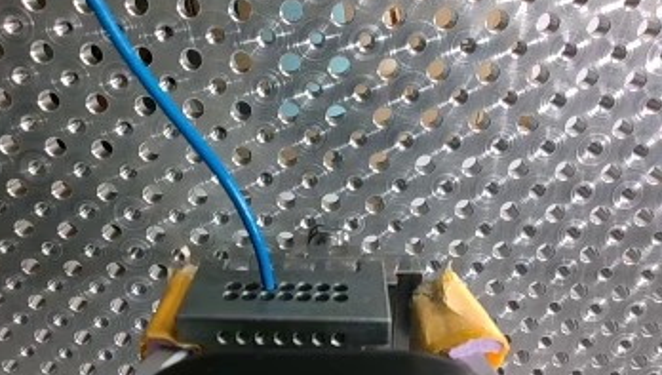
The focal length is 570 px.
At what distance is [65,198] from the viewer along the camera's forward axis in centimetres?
25.5

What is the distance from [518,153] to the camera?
0.25 m

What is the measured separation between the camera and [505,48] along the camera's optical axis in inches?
9.25

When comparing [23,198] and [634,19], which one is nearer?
[634,19]

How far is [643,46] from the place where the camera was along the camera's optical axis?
0.774ft

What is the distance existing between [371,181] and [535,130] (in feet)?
0.24

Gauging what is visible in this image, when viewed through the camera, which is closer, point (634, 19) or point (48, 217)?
point (634, 19)

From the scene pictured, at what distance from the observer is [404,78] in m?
0.24

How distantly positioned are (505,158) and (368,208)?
0.06m

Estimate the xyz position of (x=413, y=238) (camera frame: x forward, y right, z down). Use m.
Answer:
(0.270, 0.039, 0.024)

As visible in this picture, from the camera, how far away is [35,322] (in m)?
0.28

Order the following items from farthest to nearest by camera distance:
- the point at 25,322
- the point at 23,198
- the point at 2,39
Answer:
the point at 25,322 → the point at 23,198 → the point at 2,39

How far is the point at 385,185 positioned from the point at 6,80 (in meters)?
0.17

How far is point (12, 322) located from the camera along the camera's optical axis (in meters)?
0.28

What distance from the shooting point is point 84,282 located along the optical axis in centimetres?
27.2

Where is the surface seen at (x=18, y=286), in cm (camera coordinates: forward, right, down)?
(27.3, -15.3, 4.8)

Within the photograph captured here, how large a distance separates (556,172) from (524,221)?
0.086 feet
